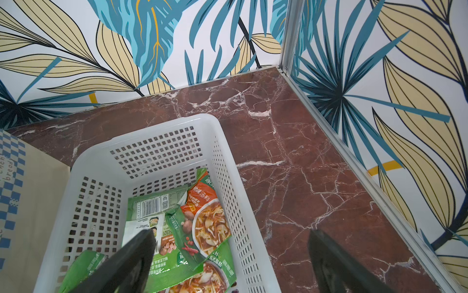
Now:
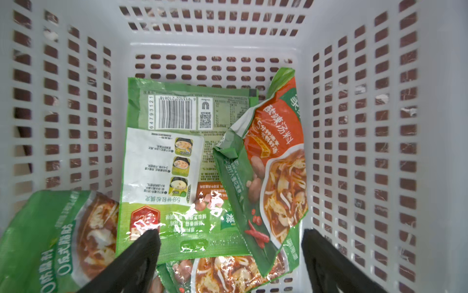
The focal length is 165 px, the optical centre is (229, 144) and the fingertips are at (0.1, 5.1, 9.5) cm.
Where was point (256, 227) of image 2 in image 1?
[189, 246]
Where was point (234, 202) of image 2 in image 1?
[175, 236]
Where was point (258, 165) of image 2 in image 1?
[189, 214]
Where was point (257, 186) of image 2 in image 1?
[188, 224]
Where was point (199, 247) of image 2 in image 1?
[164, 282]
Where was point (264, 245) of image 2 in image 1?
[194, 254]
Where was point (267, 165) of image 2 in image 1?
[196, 214]
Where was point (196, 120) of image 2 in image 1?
[160, 206]
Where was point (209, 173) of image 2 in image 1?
[167, 230]
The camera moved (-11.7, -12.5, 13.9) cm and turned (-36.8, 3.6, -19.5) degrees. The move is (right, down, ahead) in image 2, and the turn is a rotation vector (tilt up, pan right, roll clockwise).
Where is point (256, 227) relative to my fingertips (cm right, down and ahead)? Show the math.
Same point in image 1: (189, 246)
Lens distortion: small
Corrected for the turn = (189, 246) rotated by (36.8, -3.6, 19.5) degrees = (172, 114)
Shift in y = 114 − 227 = -113 px
Pixels from centre = 114 − 144 = -30 px
Depth = (focal length × move down − pixels from centre × move ahead) ÷ shift = (165 × (-12.5) − (-30) × 13.9) ÷ (-113) = (-2062.5 − (-417)) ÷ (-113) = -1645.5 ÷ (-113) = 14.6 cm
Right of the camera ≈ 2.3 cm
Down from the camera ≈ 6.9 cm
Offset = (right, down, depth) − fingertips = (2.3, 6.9, 14.6) − (0.1, 5.1, 9.5) = (2.2, 1.8, 5.1) cm
Is that point where the fingertips would close? no
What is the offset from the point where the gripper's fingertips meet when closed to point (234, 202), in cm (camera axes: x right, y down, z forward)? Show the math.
Same point in image 1: (175, 236)
Lens distortion: small, but non-square pixels can throw off triangulation
Depth ≈ 13.3 cm
Right of the camera ≈ 0.4 cm
Down from the camera ≈ 4.4 cm
Offset = (right, down, depth) − fingertips = (0.4, 4.4, 13.3) − (0.1, 5.1, 9.5) = (0.3, -0.7, 3.8) cm
Is that point where the fingertips would close? no
